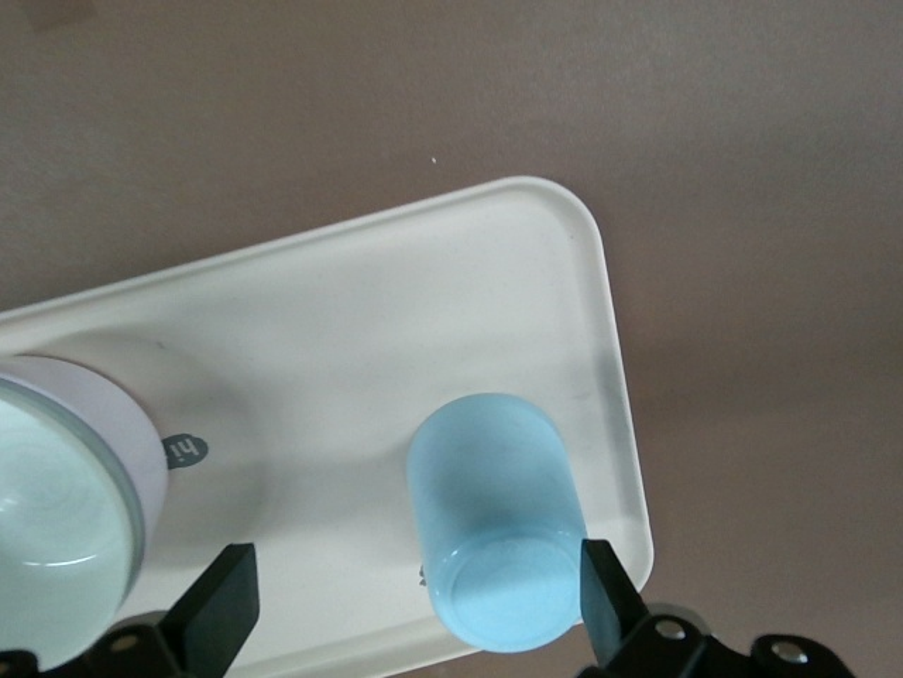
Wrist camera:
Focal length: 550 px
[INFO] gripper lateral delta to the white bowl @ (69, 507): left: 0.15 m
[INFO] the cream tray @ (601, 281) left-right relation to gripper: right
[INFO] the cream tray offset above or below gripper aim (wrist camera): up: 0.08 m
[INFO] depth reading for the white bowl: 0.23 m
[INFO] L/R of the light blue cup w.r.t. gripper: right
